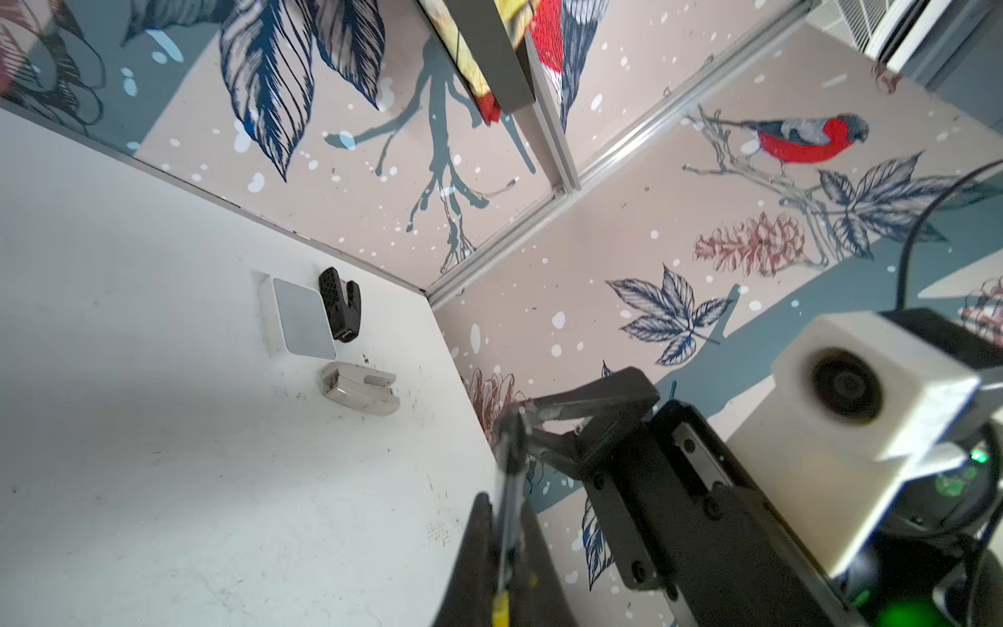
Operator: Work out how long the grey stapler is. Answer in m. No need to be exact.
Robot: 0.10 metres
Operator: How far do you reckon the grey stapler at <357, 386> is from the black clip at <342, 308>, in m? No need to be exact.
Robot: 0.11 metres
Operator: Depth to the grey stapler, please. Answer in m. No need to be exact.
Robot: 0.42 metres
